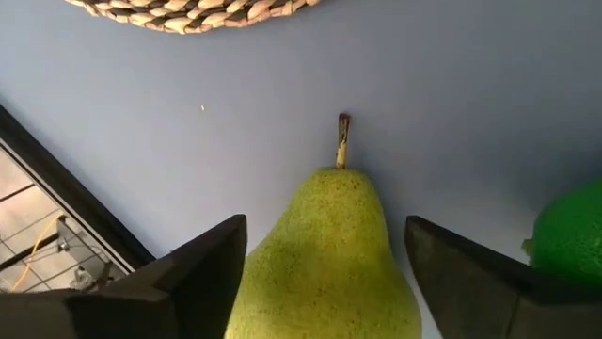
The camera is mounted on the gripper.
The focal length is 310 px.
Input: Between the point at (160, 40) and the point at (325, 88), what's closest to the camera?
Output: the point at (325, 88)
Input: How far off is the point at (325, 88) from the yellow-green pear at (328, 254)?
Output: 6.1 cm
Input: At what distance from the camera does the yellow-green pear at (328, 254) appear?
Output: 9.2 cm
Input: Is the point at (579, 172) less than 20 cm from the camera?
Output: yes
